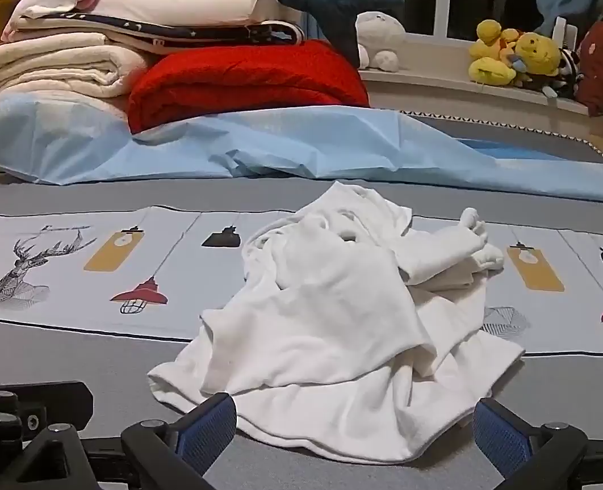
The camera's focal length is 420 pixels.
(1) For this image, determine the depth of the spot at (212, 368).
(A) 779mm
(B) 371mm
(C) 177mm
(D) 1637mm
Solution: B
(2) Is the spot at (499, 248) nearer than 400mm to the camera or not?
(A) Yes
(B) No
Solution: B
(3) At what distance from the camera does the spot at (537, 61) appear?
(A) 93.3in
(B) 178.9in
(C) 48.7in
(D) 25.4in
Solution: C
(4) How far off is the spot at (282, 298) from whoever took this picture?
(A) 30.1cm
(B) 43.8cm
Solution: B
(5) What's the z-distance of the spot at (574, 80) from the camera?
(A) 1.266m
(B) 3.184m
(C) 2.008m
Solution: A
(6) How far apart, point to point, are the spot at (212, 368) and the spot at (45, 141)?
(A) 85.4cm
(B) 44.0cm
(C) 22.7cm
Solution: A
